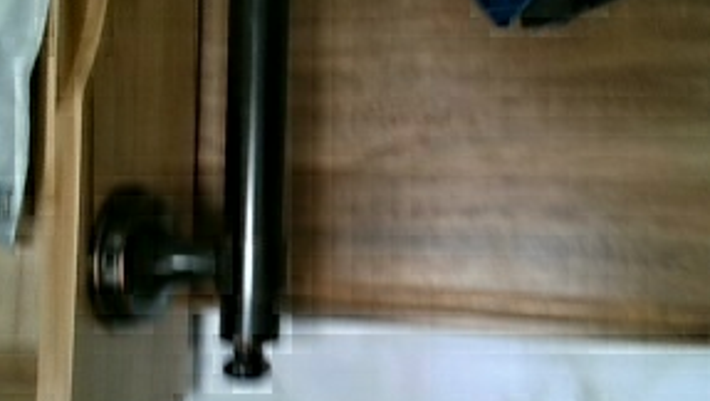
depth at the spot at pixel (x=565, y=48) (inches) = 12.1
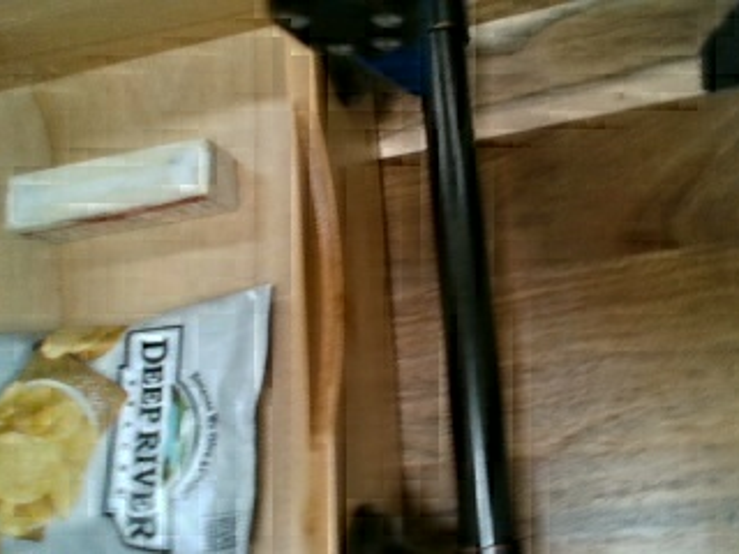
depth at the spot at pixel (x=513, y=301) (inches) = 13.3
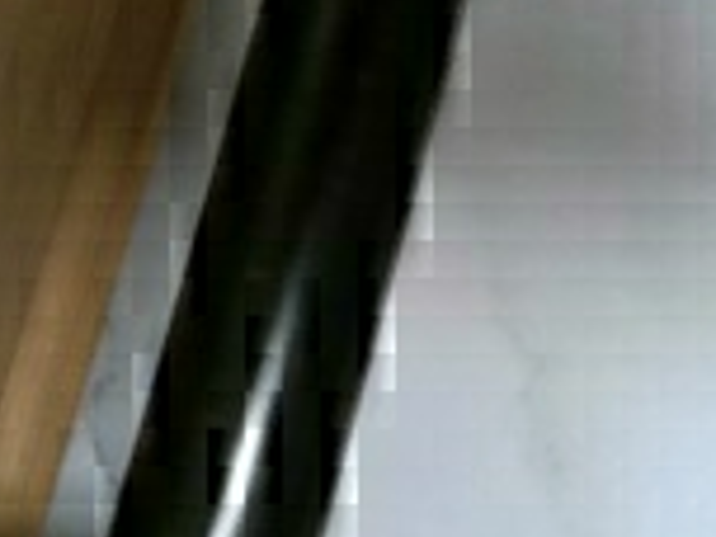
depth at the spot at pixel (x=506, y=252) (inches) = 9.1
